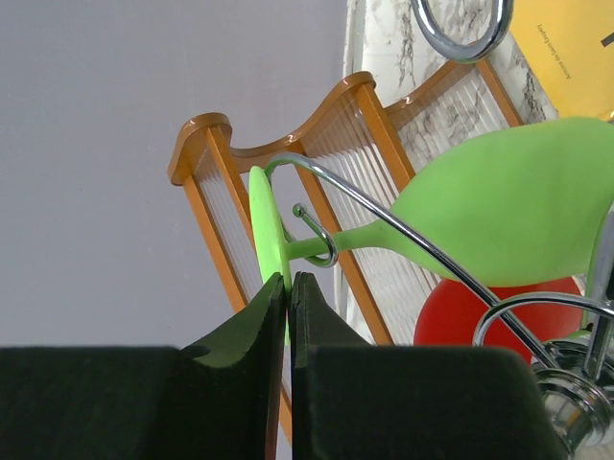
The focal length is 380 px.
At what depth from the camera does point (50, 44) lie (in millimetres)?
348

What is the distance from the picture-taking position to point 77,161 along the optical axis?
39.4cm

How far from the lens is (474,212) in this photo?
0.500 ft

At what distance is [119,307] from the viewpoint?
1.577ft

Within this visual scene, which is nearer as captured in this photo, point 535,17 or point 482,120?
point 535,17

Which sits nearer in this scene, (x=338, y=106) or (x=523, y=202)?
(x=523, y=202)

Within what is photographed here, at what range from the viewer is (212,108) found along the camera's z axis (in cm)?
46.6

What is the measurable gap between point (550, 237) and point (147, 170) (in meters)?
0.420

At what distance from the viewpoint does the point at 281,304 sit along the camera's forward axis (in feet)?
0.396

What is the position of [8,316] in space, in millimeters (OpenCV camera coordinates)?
(-328, 89, 404)

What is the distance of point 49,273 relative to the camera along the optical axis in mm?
415

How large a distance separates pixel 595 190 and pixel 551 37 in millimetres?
264

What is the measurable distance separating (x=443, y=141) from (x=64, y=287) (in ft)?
1.577

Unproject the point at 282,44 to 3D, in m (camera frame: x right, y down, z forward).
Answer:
(-0.037, -0.251, 0.492)

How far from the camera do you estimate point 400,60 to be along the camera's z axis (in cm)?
47.7

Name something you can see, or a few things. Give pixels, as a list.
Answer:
- red glass (453, 314)

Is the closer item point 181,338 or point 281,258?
point 281,258

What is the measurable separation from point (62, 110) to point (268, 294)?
0.375m
